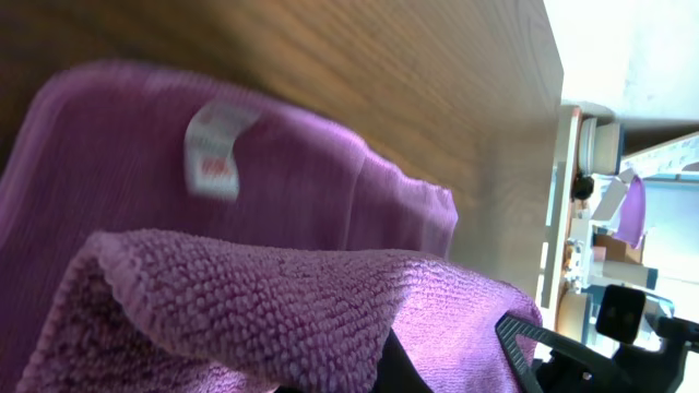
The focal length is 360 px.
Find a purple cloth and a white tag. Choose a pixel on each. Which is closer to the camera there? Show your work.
Purple cloth: at (93, 176), depth ≈ 10.1 cm
White tag: at (222, 120), depth ≈ 13.2 cm
Compare the depths: 10.1 < 13.2
Answer: purple cloth
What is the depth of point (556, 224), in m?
1.040
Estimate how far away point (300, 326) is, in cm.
6.0
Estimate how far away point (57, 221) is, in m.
0.096
